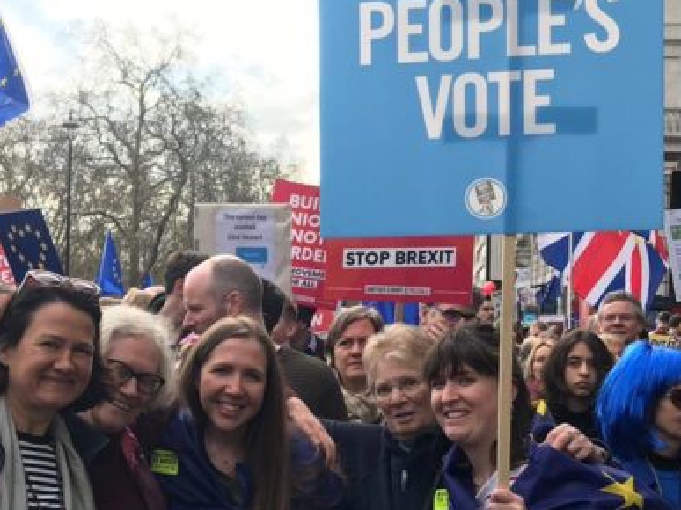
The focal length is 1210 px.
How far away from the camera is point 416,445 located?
375 centimetres

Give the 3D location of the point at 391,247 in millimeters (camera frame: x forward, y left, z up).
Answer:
(8580, -357, 52)

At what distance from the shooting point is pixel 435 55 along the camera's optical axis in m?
3.34

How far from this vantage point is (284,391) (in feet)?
12.3

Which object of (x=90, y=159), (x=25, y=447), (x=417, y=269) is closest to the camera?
(x=25, y=447)

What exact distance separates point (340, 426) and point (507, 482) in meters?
1.09

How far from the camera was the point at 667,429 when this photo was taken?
3.96m

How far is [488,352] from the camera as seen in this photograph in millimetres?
3461

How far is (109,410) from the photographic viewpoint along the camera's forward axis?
3.57 metres

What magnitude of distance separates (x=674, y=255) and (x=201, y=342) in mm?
6588

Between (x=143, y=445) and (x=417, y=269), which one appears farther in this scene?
(x=417, y=269)

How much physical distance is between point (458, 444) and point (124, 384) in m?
1.02

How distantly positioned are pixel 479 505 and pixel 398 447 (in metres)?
0.50

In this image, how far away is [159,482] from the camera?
366 centimetres

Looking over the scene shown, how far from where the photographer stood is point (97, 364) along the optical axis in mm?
3275

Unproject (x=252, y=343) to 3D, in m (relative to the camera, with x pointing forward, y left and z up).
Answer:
(3.71, 0.27, -0.27)

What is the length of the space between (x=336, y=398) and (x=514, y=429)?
1.92 metres

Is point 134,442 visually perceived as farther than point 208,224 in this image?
No

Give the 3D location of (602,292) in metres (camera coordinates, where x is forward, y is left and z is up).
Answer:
(10.48, -2.24, -0.33)

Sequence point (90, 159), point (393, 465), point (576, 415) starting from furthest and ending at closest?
point (90, 159), point (576, 415), point (393, 465)

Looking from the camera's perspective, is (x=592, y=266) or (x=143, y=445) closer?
(x=143, y=445)

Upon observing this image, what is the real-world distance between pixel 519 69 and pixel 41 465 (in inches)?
64.8

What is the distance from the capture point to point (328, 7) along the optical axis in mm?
3405
